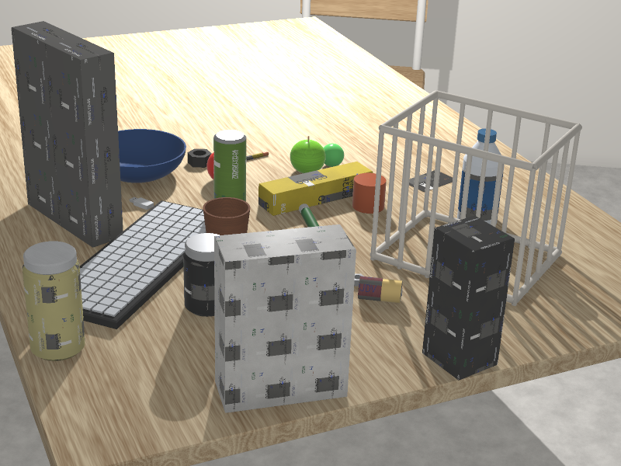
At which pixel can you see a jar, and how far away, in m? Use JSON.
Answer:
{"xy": [53, 300], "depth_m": 1.359}

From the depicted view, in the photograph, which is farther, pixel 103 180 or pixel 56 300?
pixel 103 180

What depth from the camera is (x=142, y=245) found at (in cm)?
165.9

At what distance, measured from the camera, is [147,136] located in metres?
1.982

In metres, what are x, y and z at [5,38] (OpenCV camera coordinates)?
(-1.169, -0.746, 4.166)

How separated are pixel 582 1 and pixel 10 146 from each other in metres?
2.479

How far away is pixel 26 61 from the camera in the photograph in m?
1.661

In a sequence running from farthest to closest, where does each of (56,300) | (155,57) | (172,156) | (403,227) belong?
(155,57) → (172,156) → (403,227) → (56,300)

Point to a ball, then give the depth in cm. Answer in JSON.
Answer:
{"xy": [333, 154], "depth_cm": 195.8}

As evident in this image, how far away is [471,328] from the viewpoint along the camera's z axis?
53.91 inches

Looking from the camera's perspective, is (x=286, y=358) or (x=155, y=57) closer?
(x=286, y=358)

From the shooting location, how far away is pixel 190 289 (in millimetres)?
1497

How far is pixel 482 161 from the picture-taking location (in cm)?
171.6

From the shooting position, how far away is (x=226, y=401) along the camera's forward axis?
131.4cm

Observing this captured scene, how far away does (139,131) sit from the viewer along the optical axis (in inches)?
77.93

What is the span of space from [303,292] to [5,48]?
59.59 inches

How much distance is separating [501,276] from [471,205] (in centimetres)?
42.0

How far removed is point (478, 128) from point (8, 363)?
1.427m

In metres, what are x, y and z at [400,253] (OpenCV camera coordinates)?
(0.137, 0.031, 1.642)
